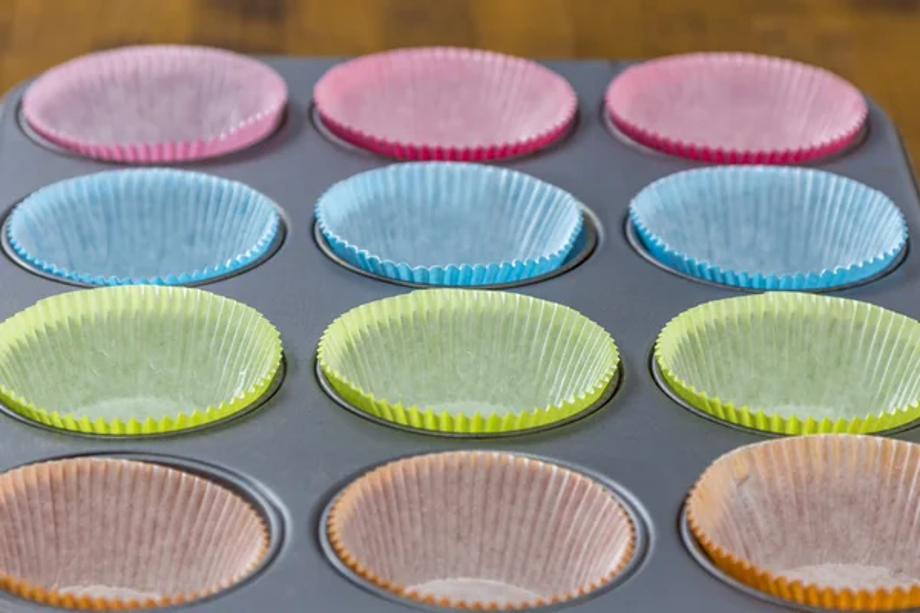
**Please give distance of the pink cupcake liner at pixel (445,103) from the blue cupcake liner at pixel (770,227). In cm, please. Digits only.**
10.5

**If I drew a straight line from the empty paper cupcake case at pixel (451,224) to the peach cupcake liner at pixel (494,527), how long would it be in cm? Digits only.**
13.4

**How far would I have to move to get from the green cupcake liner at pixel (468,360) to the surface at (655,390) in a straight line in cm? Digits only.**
5.7

